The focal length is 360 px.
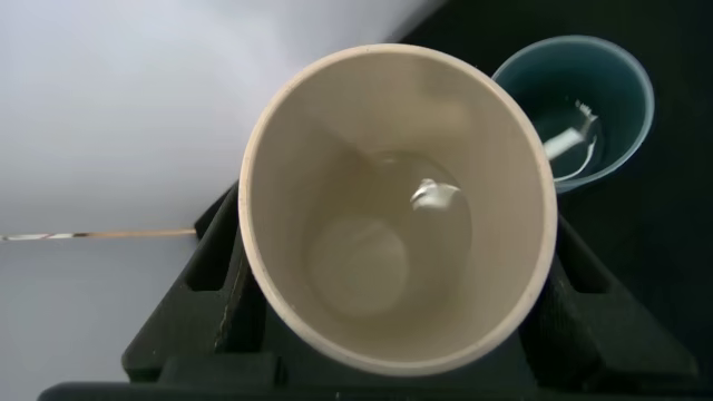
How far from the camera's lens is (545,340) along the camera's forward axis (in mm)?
82

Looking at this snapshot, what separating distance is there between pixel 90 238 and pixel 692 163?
1.516ft

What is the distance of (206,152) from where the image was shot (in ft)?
1.05

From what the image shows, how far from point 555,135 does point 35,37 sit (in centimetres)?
32.6

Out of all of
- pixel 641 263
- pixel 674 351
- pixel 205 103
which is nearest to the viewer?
pixel 674 351

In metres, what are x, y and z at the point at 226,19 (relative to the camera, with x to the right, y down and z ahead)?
(-0.081, -0.119, 0.236)

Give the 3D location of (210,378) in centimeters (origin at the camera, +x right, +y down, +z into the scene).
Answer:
(-2.4, 3.1, 6.1)

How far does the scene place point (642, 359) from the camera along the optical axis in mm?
64

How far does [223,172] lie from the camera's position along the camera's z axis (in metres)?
0.36

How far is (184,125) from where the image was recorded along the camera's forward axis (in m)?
0.29

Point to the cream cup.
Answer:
(396, 212)

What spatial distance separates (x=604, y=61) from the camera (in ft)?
0.58

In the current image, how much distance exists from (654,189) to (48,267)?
0.45m

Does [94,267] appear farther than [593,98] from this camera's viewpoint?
Yes

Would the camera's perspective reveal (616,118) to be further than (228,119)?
No

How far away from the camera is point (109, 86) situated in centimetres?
23.2

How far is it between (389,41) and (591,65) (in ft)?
0.58

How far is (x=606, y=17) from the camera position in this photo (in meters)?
0.25

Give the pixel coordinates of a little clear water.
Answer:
(432, 195)
